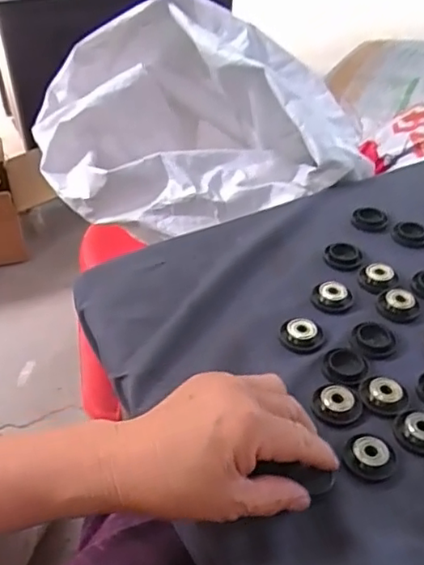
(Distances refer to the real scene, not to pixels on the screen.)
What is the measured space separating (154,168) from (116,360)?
10.73 inches

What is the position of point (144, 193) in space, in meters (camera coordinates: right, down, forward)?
(-0.075, -0.098, 0.671)

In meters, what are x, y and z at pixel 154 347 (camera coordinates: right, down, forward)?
(-0.043, 0.049, 0.456)

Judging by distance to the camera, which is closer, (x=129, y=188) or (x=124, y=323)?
(x=124, y=323)

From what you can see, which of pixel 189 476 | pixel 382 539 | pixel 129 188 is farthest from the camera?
pixel 129 188

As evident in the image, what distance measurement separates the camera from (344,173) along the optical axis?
63.6 cm

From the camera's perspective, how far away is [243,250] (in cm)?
54.7

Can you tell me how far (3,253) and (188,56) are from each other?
1.963 ft

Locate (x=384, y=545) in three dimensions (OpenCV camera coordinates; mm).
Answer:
(97, 148, 345)

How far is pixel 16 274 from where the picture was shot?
1360 mm

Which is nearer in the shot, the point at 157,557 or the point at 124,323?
the point at 157,557

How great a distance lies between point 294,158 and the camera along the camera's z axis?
79.9cm

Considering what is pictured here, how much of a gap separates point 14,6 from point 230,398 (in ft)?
3.907

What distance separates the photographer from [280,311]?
492mm

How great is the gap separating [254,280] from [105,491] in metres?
0.255

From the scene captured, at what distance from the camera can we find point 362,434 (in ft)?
1.321

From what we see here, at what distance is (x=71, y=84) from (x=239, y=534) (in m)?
0.655

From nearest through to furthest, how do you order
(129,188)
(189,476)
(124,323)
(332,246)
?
1. (189,476)
2. (124,323)
3. (332,246)
4. (129,188)

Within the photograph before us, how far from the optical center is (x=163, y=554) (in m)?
0.413

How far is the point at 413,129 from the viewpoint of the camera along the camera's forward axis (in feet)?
3.582

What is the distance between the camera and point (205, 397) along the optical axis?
0.343 metres

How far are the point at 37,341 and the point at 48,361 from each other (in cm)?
4.6

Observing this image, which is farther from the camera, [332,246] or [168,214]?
[168,214]
